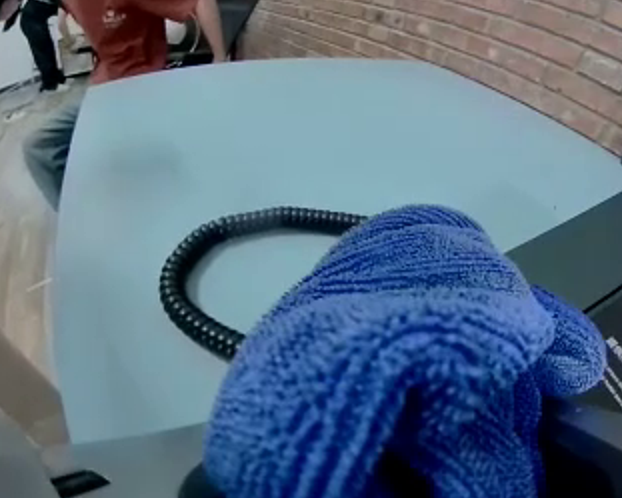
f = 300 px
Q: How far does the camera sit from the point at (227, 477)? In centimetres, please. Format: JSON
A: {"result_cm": 6.3}
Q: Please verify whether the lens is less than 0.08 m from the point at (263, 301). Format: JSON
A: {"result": false}
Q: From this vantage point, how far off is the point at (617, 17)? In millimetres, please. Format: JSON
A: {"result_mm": 280}
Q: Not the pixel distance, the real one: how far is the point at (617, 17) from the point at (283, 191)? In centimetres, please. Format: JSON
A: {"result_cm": 69.1}
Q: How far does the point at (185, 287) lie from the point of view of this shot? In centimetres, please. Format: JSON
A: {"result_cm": 17.2}
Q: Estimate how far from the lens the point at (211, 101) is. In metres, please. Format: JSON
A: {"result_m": 0.384}
